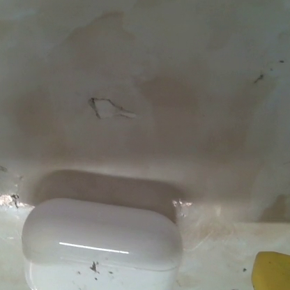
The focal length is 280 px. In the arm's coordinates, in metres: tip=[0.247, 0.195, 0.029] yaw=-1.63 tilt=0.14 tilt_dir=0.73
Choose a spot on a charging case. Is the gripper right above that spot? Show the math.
Charging case: pixel (102, 253)
Where the gripper would land: (122, 256)
Gap right in the picture ~ -0.007 m
Gap up in the picture ~ 0.001 m
Picture right, in the arm's axes = (cos(yaw), sin(yaw)) = (cos(-1.63), sin(-1.63)) = (-0.059, -0.998)
Picture up, in the arm's axes = (-sin(yaw), cos(yaw)) = (0.998, -0.059)
Move = gap right * picture right + gap up * picture up = -0.007 * (-0.059, -0.998) + 0.001 * (0.998, -0.059) = (0.001, 0.007) m
Target = tip + move = (0.247, 0.195) + (0.001, 0.007) = (0.248, 0.202) m
Distance to move = sqrt(0.001**2 + 0.007**2) = 0.007 m
Lined up (within 0.02 m)? 0.007 < 0.02, so yes
